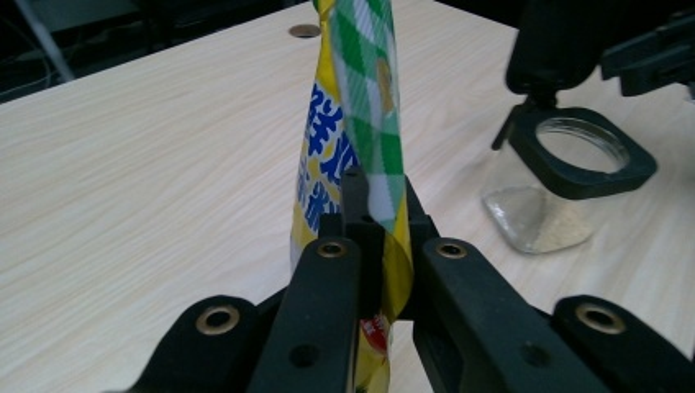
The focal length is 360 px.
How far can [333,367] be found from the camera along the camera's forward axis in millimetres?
48

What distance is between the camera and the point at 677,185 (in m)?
0.33

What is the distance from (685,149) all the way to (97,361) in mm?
543

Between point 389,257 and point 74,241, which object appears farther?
point 74,241

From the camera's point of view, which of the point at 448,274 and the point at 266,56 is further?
the point at 266,56

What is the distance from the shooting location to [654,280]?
0.856ft

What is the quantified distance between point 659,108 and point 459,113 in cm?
24.6

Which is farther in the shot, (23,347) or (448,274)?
(23,347)

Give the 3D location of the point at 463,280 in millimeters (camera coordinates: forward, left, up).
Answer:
(66, -22, -16)

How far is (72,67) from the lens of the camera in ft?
4.71

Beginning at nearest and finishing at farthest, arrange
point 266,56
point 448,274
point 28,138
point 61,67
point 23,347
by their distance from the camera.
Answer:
point 448,274
point 23,347
point 28,138
point 266,56
point 61,67

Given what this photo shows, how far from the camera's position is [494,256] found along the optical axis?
0.888 feet

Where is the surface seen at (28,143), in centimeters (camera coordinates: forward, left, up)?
(33.7, 30.4, 5.1)

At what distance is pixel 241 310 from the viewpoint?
0.202ft

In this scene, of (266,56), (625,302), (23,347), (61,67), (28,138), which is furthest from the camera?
(61,67)

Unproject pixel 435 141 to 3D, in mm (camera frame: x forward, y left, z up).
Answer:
(361, -89, 56)

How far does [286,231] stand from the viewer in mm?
278

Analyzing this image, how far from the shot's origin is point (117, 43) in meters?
1.52

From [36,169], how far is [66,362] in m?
0.20

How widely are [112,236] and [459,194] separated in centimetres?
28.3

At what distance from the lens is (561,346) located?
51mm

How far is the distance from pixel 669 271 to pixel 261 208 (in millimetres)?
319

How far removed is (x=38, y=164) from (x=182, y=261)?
186 mm
